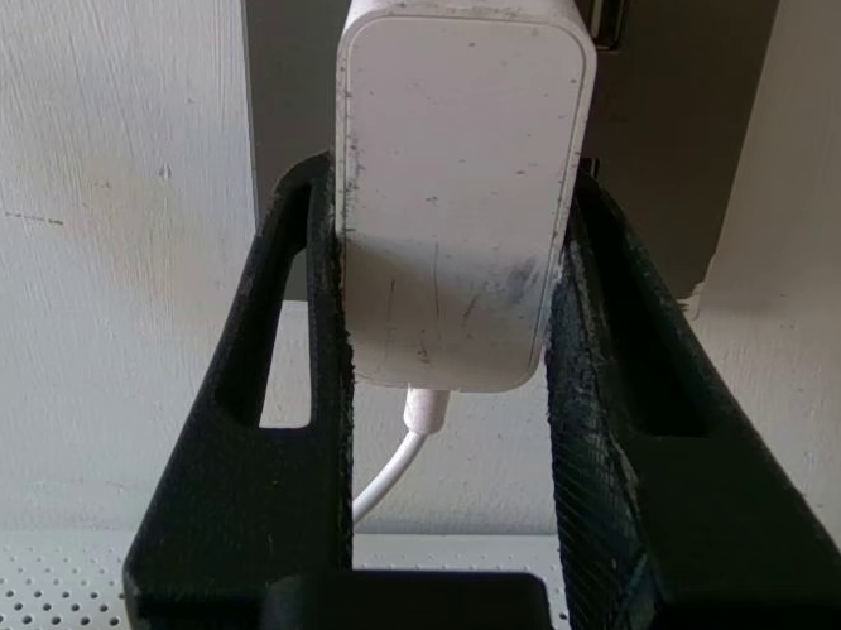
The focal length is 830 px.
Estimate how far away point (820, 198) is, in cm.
15.9
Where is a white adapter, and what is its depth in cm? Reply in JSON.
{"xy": [464, 46], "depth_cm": 9.8}
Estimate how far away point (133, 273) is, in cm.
18.9
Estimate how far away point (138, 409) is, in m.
0.208
